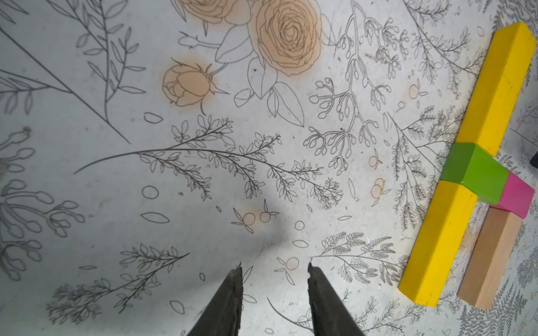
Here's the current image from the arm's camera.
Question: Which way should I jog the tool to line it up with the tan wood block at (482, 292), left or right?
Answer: Right.

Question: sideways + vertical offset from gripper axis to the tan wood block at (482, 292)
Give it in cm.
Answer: Right: 19.9 cm; down: 8.9 cm.

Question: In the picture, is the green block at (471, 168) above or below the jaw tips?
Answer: Above.

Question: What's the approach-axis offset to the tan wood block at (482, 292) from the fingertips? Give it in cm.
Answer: 4.6 cm.

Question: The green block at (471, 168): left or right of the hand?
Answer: Right.

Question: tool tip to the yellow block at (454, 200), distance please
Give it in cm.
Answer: 14.7 cm.

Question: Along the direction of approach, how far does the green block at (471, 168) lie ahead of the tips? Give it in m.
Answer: 0.063 m.

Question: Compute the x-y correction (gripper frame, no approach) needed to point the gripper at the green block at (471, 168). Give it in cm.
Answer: Right: 15.0 cm; up: 2.4 cm.

